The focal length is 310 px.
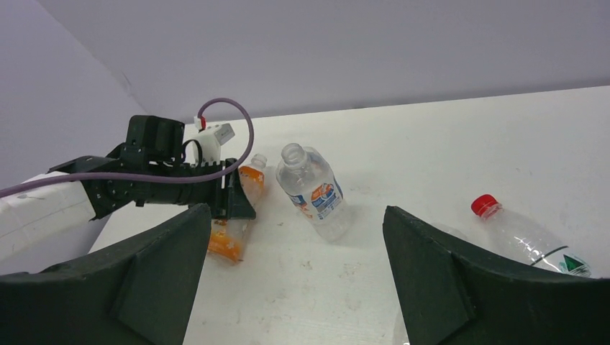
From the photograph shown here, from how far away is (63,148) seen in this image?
0.654 meters

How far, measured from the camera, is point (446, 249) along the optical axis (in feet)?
0.292

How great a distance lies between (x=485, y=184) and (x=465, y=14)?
261 mm

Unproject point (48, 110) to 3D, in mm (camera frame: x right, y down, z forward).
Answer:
(-519, -126, 629)

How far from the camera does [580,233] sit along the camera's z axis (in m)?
0.394

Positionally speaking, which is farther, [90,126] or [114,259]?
[90,126]

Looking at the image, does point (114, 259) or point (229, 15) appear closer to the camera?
point (114, 259)

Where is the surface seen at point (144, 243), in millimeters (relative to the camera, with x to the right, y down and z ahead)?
(-48, 22, 94)

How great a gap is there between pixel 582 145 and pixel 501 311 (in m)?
0.552

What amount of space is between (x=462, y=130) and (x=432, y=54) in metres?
0.143

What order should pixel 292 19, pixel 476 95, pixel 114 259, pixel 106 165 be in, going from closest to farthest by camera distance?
1. pixel 114 259
2. pixel 106 165
3. pixel 292 19
4. pixel 476 95

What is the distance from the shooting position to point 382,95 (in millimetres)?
635

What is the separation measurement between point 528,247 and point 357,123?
37.1 cm

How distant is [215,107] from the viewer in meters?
0.779

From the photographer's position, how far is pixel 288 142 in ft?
2.223

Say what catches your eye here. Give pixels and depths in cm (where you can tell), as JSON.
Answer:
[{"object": "small clear bottle", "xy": [313, 190]}, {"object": "red cap", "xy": [485, 205], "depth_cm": 41.7}]

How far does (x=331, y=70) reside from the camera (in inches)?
24.10

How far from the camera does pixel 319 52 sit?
0.584m
